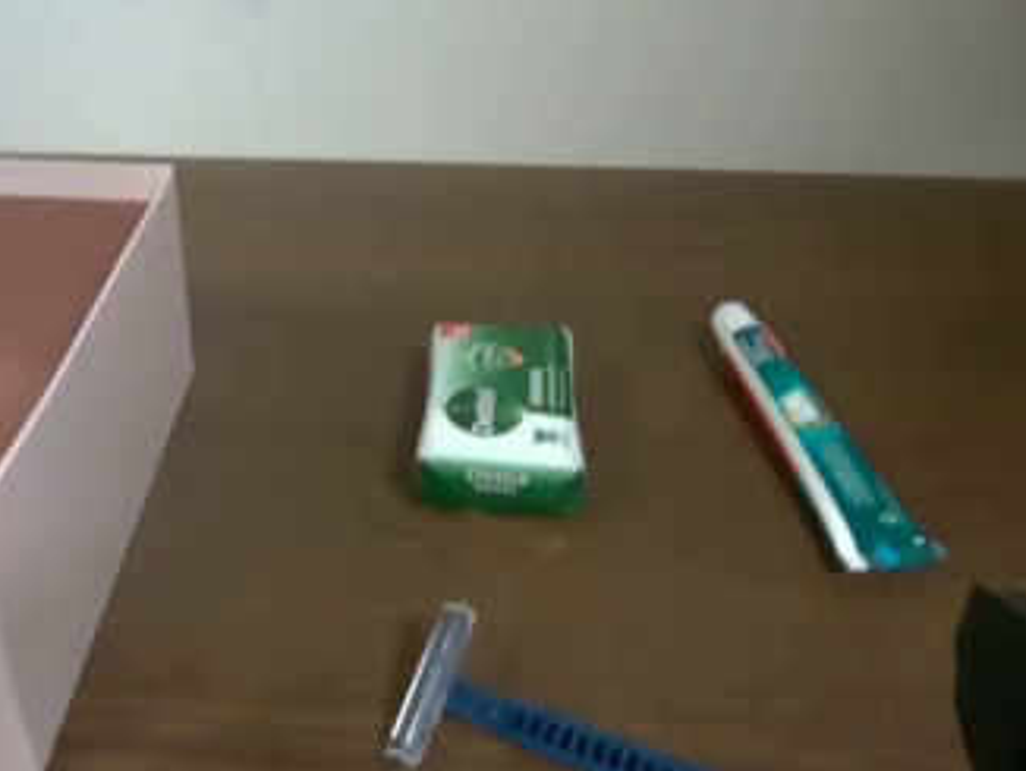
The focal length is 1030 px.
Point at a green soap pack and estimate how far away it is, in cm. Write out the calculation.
Pixel: (501, 442)
Edges: (426, 420), (574, 420)
Apparent size = 574 - 426 = 148 px
Actual size ≈ 5.2 cm
Depth = focal length * actual size / apparent size = 1030 * 5.2 / 148 = 36.2 cm
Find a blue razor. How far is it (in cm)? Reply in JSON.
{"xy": [558, 737], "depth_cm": 27.4}
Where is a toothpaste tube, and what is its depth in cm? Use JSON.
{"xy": [873, 536], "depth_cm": 33.6}
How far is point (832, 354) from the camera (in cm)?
45.2
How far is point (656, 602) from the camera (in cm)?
32.3
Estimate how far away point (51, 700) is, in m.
0.272
